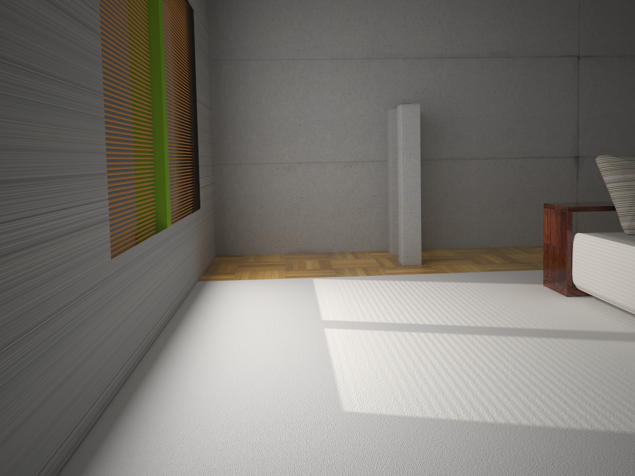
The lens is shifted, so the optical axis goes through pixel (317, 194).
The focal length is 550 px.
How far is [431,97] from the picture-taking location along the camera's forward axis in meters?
6.59

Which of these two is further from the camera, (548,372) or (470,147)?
(470,147)

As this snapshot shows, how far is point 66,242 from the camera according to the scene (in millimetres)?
2117

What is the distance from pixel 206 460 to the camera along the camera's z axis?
2.08m

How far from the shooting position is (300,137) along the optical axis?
6529 mm

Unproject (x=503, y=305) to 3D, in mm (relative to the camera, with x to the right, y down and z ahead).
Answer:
(1398, 841, 4127)

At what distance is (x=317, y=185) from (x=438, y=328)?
10.5 feet

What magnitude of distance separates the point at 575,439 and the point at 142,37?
332 centimetres

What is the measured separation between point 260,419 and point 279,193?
4274mm

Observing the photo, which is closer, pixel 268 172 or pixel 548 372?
pixel 548 372

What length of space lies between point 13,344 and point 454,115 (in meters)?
5.74

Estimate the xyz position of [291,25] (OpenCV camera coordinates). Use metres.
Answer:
(-0.31, -1.98, 6.44)

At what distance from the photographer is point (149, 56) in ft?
12.6

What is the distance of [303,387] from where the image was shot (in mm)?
2727

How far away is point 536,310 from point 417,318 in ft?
2.92

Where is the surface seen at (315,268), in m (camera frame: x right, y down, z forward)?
(-0.02, 0.77, 5.71)

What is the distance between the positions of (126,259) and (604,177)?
11.7ft

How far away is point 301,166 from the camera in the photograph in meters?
6.55

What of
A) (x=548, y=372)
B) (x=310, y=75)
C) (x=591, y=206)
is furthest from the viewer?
(x=310, y=75)

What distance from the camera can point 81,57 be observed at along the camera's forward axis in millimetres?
2326

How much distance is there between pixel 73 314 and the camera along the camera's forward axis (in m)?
2.17

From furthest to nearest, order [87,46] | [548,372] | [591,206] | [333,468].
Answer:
[591,206]
[548,372]
[87,46]
[333,468]
